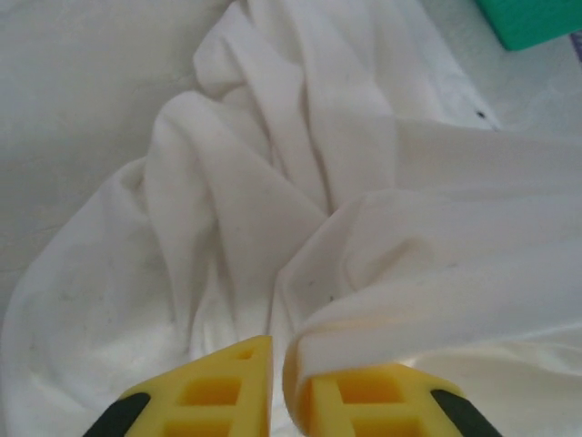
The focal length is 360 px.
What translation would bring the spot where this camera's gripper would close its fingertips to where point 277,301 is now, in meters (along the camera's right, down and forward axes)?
(-0.005, 0.003, 0.073)

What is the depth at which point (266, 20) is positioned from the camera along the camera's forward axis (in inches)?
7.77

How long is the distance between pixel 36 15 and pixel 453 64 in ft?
1.077

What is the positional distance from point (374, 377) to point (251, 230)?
0.099 meters

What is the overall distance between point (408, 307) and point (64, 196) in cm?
16.8

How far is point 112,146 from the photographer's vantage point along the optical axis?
0.189m

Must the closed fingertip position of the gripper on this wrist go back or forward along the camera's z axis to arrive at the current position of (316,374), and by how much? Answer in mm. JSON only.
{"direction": "back", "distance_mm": 23}

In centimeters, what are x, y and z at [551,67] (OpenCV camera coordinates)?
(34.8, -19.9, 46.3)

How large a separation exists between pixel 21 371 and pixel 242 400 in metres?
0.133

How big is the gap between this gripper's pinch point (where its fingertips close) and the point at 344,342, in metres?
0.024

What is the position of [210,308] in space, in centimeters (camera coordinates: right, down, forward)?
(-3.4, 4.0, 16.1)

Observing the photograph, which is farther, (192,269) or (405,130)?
(405,130)

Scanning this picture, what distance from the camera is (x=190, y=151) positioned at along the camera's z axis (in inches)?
5.82

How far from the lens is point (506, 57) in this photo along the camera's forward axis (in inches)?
16.23

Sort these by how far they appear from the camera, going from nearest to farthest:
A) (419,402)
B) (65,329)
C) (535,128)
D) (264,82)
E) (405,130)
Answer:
1. (419,402)
2. (65,329)
3. (264,82)
4. (405,130)
5. (535,128)

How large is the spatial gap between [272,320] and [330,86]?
0.126m

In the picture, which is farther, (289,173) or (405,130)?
(405,130)

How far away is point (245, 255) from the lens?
0.162 metres

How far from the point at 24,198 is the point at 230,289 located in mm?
106

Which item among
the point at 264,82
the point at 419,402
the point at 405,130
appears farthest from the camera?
the point at 405,130

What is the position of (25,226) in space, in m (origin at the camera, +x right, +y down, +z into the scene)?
(-0.121, 0.003, 0.164)

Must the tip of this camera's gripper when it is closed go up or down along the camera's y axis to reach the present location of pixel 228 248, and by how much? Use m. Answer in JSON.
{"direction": "up", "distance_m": 0.023}

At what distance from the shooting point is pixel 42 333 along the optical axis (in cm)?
14.3

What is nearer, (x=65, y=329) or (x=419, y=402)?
(x=419, y=402)

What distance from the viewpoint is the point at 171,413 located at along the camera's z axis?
5.9cm

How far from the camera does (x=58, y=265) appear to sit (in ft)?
0.504

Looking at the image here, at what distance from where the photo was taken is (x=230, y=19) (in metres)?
0.194
